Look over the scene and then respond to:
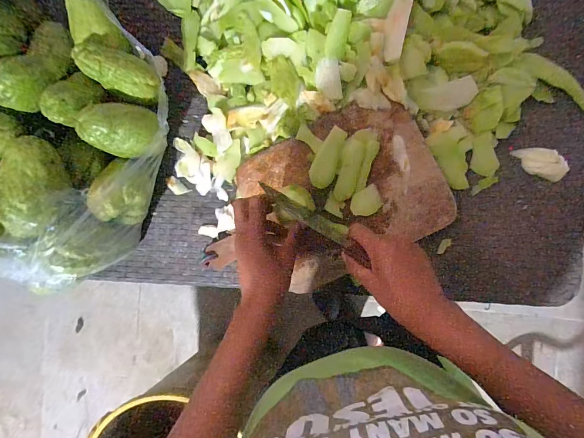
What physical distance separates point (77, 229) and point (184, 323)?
985mm

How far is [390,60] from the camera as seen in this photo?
453 millimetres

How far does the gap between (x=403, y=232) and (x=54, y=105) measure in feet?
1.722

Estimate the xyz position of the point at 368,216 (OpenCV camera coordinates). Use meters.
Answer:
(0.121, -0.003, 0.506)

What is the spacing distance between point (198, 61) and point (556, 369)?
1507 mm

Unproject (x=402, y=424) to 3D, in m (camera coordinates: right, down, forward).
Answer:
(0.062, 0.114, 0.179)

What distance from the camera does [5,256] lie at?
0.468 meters

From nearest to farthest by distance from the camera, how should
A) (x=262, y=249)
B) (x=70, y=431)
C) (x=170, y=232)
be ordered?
1. (x=262, y=249)
2. (x=170, y=232)
3. (x=70, y=431)

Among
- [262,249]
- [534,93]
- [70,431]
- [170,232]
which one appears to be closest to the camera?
[262,249]

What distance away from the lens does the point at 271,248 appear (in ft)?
1.319

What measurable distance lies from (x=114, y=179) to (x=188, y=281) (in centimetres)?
20.6

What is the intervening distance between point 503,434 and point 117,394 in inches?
63.31

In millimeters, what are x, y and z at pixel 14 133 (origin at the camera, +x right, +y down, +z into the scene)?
(-382, -119, 499)

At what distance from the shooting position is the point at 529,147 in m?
0.481

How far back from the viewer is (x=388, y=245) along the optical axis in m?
0.502

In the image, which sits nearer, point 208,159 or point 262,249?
point 262,249

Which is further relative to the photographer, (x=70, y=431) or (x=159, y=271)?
(x=70, y=431)

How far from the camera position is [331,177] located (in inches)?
19.40

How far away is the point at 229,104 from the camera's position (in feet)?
1.838

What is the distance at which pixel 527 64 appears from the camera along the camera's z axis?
44.3 cm

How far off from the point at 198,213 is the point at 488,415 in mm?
509

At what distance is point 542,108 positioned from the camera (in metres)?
0.460

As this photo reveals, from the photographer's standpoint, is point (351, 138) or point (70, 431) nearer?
point (351, 138)
